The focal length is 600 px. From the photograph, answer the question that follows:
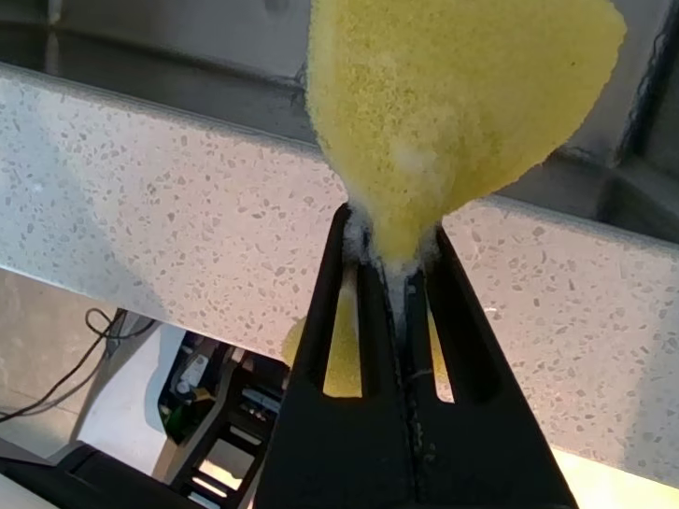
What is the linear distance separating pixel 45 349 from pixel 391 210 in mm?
1510

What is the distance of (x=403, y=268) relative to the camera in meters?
0.10

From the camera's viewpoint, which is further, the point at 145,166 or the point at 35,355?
the point at 35,355

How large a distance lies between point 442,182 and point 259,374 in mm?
995

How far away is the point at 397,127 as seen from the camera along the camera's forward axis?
9.3 cm

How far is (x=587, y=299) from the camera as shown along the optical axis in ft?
0.85

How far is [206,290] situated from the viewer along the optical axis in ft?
0.96

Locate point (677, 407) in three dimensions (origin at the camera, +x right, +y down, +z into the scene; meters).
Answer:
(0.147, 0.067, 0.264)

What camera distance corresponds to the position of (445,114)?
0.307 ft

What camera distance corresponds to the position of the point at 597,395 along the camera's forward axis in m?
0.27

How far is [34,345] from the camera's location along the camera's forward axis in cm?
141.3

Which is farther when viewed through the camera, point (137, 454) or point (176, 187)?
point (137, 454)

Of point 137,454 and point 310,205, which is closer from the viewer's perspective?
point 310,205

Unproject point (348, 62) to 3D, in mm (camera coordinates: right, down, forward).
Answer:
(1, -30, 94)

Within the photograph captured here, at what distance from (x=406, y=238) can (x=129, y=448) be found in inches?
45.32

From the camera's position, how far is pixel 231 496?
0.90 metres

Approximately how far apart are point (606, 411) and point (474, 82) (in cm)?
22.3

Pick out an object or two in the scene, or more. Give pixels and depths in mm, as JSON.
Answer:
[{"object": "soft yellow sponge", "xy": [447, 64], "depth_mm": 93}]
